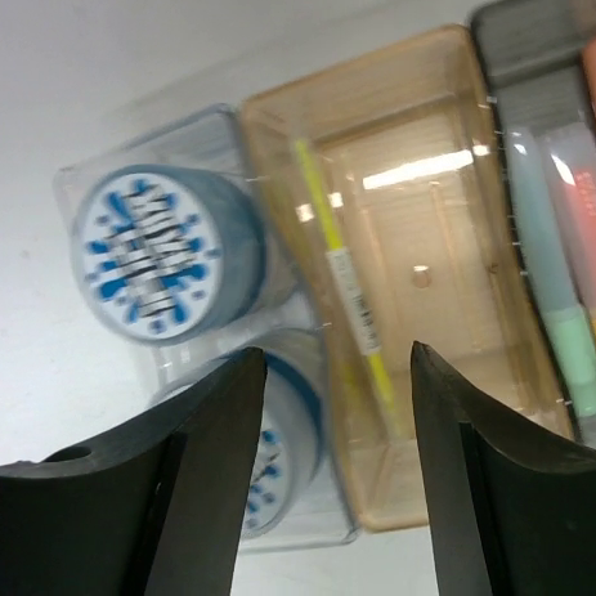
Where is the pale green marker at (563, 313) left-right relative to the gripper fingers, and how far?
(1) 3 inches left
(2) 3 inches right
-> 2
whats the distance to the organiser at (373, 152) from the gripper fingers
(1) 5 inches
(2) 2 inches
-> 1
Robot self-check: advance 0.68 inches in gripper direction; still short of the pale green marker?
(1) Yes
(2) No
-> 1
